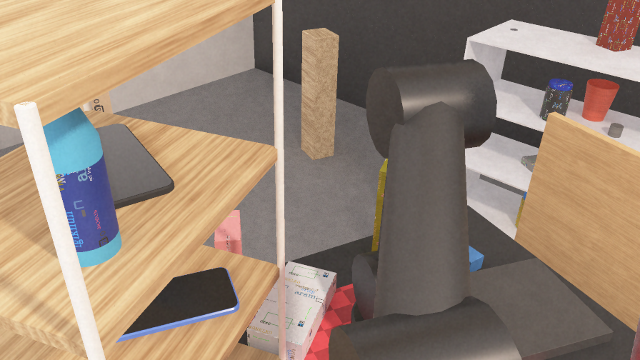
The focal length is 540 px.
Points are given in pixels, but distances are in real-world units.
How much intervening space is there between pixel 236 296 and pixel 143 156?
0.194m

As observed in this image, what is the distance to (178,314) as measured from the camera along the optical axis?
59.0cm

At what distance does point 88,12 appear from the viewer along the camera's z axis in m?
0.404

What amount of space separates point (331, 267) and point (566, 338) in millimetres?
390

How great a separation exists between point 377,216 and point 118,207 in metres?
0.524

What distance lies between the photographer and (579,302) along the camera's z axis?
865 millimetres

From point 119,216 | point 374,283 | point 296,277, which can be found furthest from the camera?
point 296,277

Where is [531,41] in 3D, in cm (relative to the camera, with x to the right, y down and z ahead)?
(65.0, -42.6, 164.2)

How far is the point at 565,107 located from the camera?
161.6 centimetres

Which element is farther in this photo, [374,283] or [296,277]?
[296,277]

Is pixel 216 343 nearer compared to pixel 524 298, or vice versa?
pixel 216 343

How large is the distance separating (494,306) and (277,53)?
22.03 inches

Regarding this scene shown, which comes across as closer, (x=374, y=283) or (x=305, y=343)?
(x=374, y=283)

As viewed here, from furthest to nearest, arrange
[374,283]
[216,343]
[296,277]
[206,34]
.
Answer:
[296,277] → [374,283] → [216,343] → [206,34]

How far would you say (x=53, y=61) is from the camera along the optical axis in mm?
312

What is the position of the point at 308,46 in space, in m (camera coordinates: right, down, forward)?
(-0.059, -0.716, 2.861)

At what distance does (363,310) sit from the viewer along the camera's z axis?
781 millimetres

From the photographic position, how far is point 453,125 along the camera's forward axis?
0.559 m

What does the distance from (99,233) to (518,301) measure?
686 mm

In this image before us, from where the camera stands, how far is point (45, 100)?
0.269 metres

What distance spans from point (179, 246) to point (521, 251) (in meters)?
0.760

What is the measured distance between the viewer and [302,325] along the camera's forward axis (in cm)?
78.2

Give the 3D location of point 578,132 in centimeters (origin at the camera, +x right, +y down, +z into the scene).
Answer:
(52.4, -9.6, 108.2)
